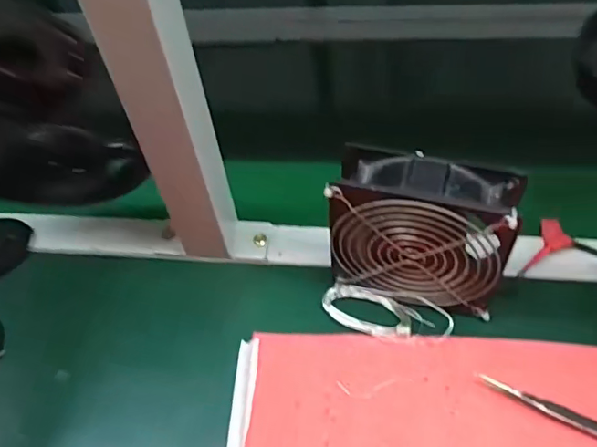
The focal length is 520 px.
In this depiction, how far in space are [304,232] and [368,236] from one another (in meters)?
0.117

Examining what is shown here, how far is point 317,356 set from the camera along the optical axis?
0.374m

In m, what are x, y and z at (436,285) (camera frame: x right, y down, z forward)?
(0.100, 0.045, 0.373)

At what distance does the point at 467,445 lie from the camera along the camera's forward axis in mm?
328

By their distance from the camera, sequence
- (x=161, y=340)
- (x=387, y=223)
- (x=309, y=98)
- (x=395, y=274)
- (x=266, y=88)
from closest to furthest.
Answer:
(x=387, y=223)
(x=395, y=274)
(x=161, y=340)
(x=266, y=88)
(x=309, y=98)

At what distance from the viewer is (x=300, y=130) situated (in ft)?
3.240

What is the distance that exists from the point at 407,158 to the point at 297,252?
0.485 feet

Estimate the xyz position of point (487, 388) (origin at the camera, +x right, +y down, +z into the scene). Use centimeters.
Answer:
(12.6, 11.0, 34.6)

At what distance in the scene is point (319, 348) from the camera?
37.7cm

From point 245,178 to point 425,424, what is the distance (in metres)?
0.390

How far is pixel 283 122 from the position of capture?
3.185 ft

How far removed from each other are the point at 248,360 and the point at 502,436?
17.7 centimetres

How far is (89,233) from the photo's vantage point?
0.488 metres

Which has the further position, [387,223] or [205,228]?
[205,228]

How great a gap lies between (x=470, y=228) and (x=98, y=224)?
1.123 feet

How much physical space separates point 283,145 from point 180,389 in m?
0.635

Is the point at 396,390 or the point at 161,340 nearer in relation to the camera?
the point at 396,390

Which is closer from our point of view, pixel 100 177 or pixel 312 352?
pixel 312 352

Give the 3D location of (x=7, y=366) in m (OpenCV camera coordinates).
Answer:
(-0.223, 0.110, 0.397)

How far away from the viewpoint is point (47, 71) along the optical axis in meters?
0.321

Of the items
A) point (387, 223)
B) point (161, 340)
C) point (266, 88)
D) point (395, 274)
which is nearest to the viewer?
point (387, 223)

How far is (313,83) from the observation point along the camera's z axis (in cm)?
113.4

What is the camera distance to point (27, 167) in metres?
0.389
